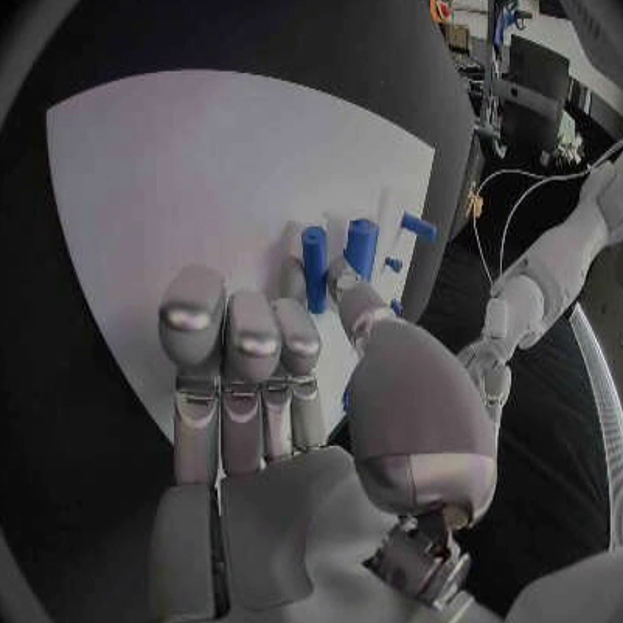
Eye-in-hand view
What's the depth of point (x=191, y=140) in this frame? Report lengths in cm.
7.0 centimetres
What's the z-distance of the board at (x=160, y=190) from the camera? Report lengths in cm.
6.9 centimetres
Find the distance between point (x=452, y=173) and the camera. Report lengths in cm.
37.7 centimetres
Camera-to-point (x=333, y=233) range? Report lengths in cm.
15.9 centimetres
